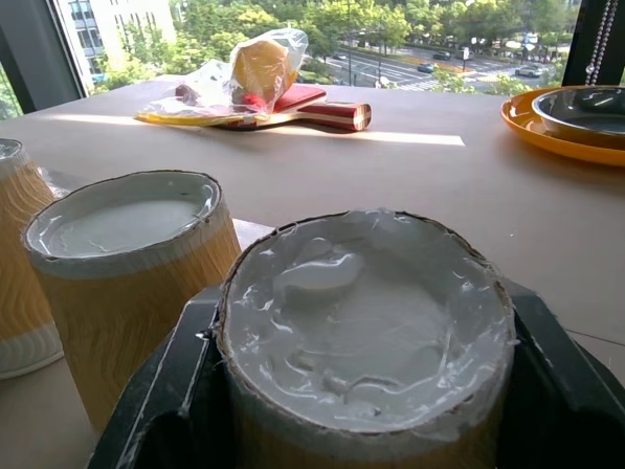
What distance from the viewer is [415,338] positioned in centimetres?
7.0

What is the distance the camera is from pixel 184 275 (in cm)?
10.8

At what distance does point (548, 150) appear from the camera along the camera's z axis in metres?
0.348

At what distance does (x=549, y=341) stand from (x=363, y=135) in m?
0.379

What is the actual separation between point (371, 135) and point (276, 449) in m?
0.391

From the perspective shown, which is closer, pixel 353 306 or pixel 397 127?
pixel 353 306

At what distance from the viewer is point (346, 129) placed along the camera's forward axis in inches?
17.50

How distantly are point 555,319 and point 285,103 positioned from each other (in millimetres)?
452

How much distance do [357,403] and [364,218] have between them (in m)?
0.038

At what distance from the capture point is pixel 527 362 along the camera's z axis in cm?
6.5

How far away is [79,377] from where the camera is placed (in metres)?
0.125

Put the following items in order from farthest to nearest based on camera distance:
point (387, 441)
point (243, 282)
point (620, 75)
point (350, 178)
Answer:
1. point (620, 75)
2. point (350, 178)
3. point (243, 282)
4. point (387, 441)

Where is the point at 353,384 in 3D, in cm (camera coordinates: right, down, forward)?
(0.6, 2.3, 6.3)

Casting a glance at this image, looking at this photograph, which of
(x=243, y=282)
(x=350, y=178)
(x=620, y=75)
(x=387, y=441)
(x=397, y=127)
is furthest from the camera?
(x=620, y=75)

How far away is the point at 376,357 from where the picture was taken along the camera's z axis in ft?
0.223

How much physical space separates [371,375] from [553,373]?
1.04 inches

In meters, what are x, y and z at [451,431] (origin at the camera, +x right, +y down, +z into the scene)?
(0.020, 0.028, 0.059)

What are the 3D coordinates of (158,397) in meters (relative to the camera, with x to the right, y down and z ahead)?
(-0.022, 0.023, 0.060)

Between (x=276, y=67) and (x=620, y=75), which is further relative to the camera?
(x=620, y=75)

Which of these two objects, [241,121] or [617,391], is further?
[241,121]

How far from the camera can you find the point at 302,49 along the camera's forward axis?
503 millimetres

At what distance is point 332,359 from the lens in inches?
2.67

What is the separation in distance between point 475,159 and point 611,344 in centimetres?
20.6
